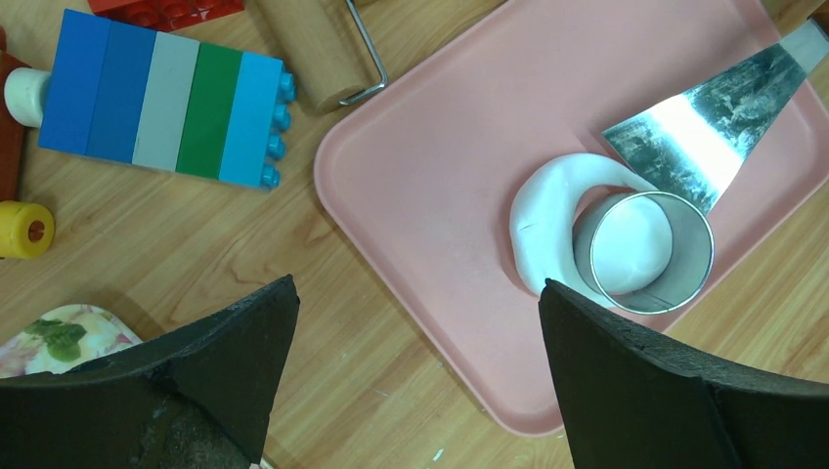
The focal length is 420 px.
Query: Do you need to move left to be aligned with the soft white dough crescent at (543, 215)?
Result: No.
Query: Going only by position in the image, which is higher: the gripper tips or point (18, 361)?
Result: The gripper tips.
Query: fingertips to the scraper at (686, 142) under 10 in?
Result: Yes.
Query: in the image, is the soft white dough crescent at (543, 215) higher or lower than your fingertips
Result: Higher.
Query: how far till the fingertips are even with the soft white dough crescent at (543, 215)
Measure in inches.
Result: 3.2 in.
